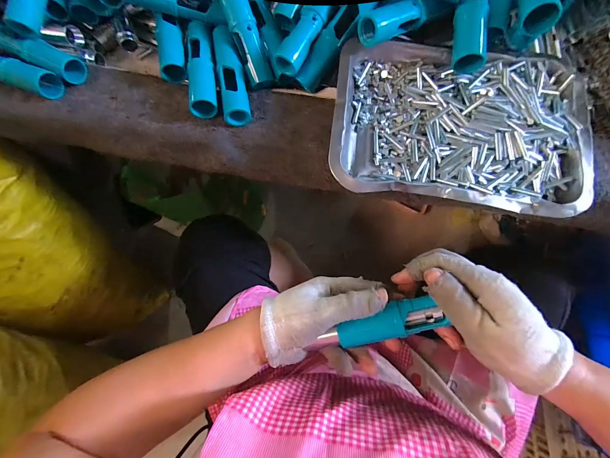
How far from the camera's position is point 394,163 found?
0.976 ft

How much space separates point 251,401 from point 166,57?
0.364 metres

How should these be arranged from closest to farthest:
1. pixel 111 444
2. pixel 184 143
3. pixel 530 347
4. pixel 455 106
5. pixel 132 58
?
1. pixel 530 347
2. pixel 111 444
3. pixel 455 106
4. pixel 184 143
5. pixel 132 58

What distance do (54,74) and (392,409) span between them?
50.9 cm

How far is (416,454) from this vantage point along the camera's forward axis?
19.4 centimetres

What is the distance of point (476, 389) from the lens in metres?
0.378

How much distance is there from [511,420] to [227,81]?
0.560 m

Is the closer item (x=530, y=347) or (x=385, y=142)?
(x=530, y=347)

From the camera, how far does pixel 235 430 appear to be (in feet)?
0.651

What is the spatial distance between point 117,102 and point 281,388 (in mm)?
381

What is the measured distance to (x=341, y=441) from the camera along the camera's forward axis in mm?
200

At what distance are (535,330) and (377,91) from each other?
27.1 centimetres

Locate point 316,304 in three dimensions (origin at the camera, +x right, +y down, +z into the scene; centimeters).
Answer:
(1.0, 6.2, 22.9)

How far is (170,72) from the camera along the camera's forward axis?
32.7 cm

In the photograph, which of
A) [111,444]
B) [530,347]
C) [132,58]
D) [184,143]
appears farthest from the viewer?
[132,58]

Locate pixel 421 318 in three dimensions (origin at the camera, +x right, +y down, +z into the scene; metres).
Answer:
(0.099, 0.076, 0.237)

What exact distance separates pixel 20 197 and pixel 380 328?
58.4cm

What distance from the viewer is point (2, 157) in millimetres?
415

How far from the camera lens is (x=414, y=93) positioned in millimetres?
309

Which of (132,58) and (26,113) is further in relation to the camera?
(132,58)

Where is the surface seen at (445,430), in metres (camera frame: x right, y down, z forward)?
(0.112, 0.160, 0.221)

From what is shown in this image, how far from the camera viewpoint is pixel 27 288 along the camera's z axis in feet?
1.703

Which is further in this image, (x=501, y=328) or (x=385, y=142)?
(x=385, y=142)
